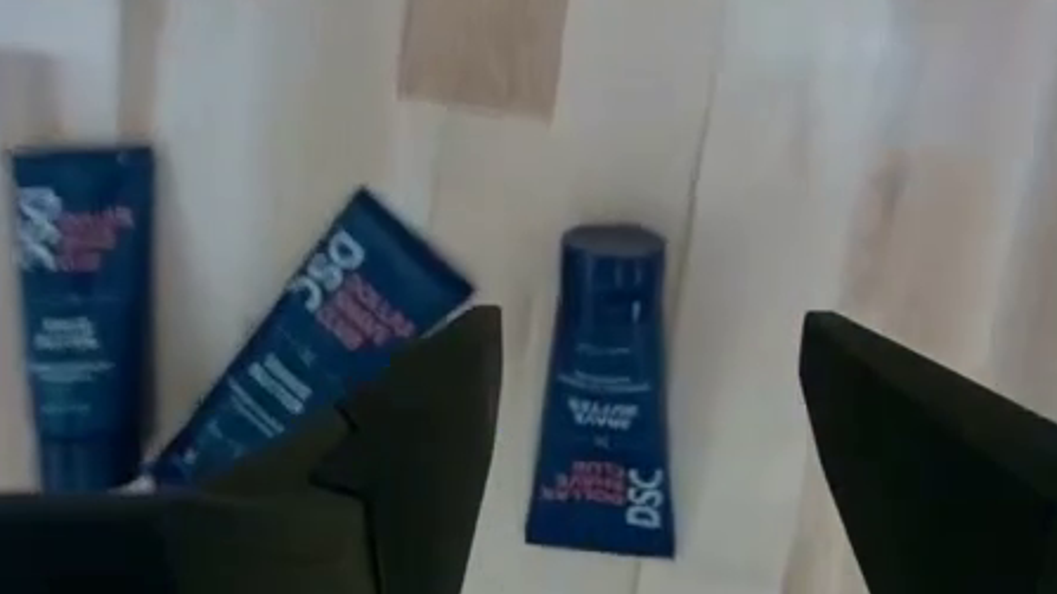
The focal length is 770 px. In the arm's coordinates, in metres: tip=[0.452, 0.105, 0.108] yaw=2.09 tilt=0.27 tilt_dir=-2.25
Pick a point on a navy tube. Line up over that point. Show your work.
Navy tube: pixel (83, 185)
Going straight down, the gripper lands at: (656, 233)
Error right in the picture ≈ -0.171 m
Error up in the picture ≈ 0.011 m
Picture right, in the arm's axes = (cos(yaw), sin(yaw)) = (cos(2.09), sin(2.09)) = (-0.496, 0.868)
Picture up, in the arm's axes = (-sin(yaw), cos(yaw)) = (-0.868, -0.496)
Move = error right × picture right + error up × picture up = -0.171 × (-0.496, 0.868) + 0.011 × (-0.868, -0.496) = (0.075, -0.154) m
Goal = tip + move = (0.452, 0.105) + (0.075, -0.154) = (0.527, -0.049) m
Distance to move = √(0.075² + (-0.154)²) = 0.171 m
Lined up to begin with (within 0.02 m)? 0.171 ≥ 0.02, so no
